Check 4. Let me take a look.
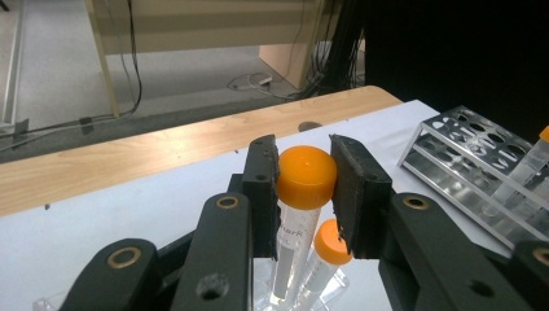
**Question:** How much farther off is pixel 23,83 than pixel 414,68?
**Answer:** 38.8 cm.

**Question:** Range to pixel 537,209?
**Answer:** 28.4 cm.

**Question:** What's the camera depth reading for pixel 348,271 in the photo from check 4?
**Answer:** 25.8 cm.

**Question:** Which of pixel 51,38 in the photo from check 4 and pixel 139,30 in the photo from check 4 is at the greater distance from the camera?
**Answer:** Pixel 51,38 in the photo from check 4.

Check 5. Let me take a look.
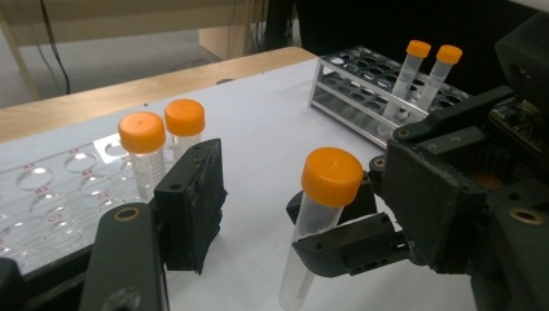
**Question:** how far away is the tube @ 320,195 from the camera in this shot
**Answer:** 9.8 cm.

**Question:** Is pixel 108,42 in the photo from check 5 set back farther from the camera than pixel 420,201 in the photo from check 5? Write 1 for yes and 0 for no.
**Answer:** 1

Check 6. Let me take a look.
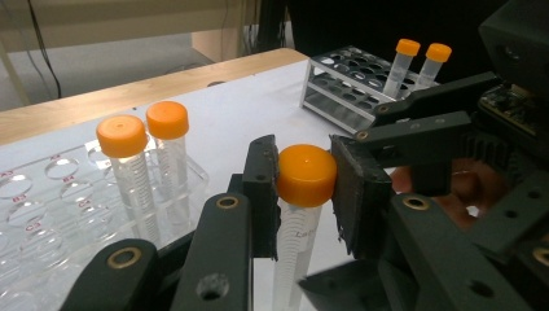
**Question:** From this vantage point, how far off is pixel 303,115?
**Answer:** 39.4 cm.

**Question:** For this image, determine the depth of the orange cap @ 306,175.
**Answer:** 8.9 cm.

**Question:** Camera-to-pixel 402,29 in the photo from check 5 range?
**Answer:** 104.6 cm.

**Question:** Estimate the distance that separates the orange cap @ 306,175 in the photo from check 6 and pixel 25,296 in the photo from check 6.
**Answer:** 15.8 cm.

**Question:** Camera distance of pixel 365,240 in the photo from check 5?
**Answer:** 10.5 cm.

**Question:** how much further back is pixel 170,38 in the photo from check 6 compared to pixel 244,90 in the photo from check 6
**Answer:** 193.8 cm.

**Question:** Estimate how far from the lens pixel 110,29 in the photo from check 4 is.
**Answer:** 118.6 cm.

